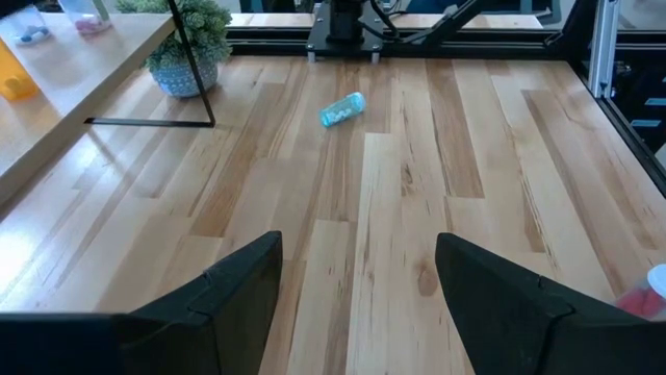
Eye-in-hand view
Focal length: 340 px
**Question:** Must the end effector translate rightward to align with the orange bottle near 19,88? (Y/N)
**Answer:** N

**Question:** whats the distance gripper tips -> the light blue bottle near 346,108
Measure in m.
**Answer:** 0.368 m

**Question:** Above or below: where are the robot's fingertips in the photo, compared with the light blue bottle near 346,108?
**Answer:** below

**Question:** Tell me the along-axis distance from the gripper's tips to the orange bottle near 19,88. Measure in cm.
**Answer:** 17.0 cm

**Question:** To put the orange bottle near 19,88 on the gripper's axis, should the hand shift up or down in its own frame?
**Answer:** up

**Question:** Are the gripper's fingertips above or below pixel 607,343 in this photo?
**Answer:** above

